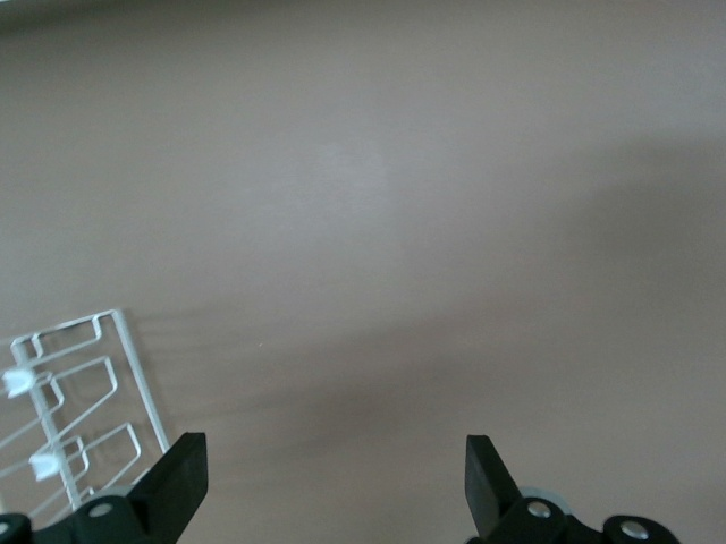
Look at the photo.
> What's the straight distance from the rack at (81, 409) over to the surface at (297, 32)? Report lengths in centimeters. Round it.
53 cm
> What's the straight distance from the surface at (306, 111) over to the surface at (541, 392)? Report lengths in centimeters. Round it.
45 cm
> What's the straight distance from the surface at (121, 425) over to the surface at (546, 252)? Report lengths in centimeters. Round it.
57 cm
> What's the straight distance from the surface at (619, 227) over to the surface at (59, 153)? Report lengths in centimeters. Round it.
68 cm
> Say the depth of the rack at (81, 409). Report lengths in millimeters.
543 mm
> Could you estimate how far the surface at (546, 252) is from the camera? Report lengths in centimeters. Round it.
53 cm
